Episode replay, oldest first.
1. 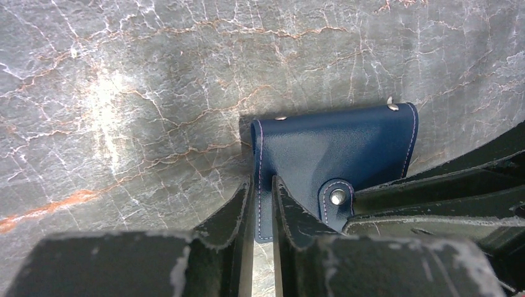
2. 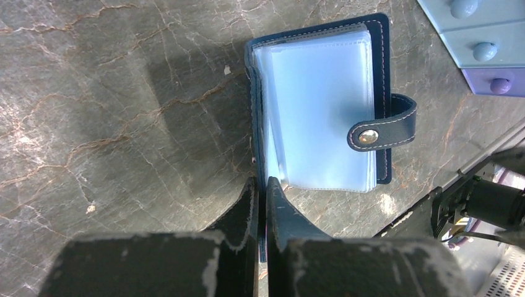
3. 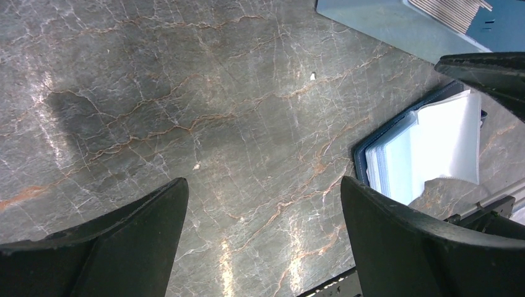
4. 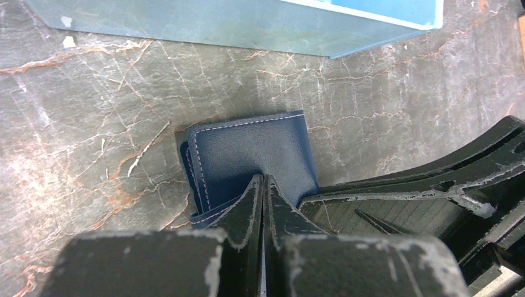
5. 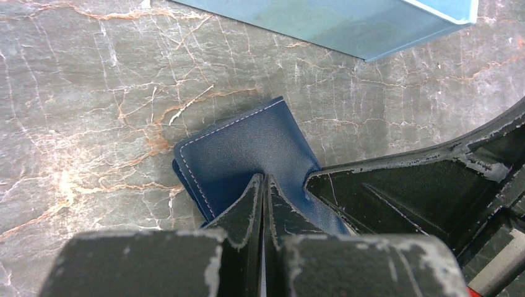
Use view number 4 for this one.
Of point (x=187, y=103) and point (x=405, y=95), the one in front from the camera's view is point (x=187, y=103).
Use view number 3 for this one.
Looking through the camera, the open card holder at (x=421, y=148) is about 0.274 m away.
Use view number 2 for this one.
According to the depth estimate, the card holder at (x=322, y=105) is 0.130 m from the camera.
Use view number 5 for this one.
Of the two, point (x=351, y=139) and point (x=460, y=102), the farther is point (x=460, y=102).
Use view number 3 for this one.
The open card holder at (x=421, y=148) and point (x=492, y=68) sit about 0.177 m from each other.
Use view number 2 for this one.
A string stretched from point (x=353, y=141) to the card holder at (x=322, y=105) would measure 0.022 m.
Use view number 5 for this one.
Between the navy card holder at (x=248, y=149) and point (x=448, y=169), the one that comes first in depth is point (x=448, y=169).
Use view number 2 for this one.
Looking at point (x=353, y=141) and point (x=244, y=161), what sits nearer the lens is point (x=353, y=141).
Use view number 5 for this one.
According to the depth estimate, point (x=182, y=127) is 0.151 m from the camera.
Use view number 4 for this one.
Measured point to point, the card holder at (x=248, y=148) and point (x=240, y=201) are 0.048 m apart.
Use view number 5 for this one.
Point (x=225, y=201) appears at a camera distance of 0.146 m.
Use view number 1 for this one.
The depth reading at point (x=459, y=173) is 0.139 m.
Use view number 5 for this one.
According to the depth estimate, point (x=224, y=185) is 0.145 m from the camera.
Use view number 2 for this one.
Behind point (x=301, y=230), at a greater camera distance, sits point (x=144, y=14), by 0.054 m.
